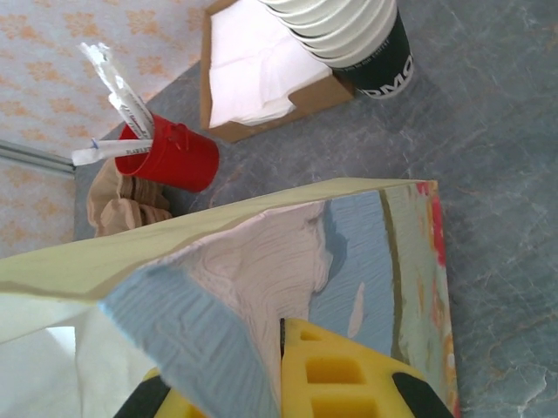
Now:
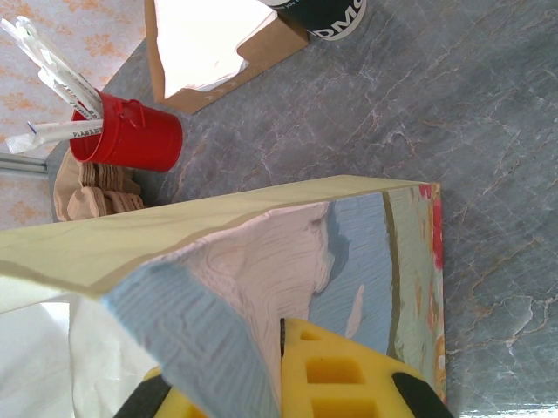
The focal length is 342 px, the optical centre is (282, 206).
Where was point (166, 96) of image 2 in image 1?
[212, 124]
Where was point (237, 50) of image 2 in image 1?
[288, 96]
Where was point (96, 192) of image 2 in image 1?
[133, 204]
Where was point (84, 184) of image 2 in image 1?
[121, 195]
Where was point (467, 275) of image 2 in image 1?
[485, 337]
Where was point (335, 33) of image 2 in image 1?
[381, 94]
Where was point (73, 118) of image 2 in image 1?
[123, 134]
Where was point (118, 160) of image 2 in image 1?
[157, 178]
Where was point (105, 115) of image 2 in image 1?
[155, 136]
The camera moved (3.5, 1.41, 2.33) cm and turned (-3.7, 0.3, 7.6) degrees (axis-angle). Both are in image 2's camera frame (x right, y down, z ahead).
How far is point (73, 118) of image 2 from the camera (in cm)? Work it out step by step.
Same point in image 1: (123, 134)
Lens distortion: small
Without the rotation = (123, 134) rotated by (3.7, -0.3, -7.6) degrees = (109, 133)
Parallax in x = 109 - 73 = 36 px
Pixels from centre = 109 - 282 = -173 px
Depth = (focal length * move right - pixels from centre * move ahead) / parallax = (342 * 3.5 - (-173) * 2.33) / 36 = (1197 - (-403.09)) / 36 = 1600.09 / 36 = 44.4 cm
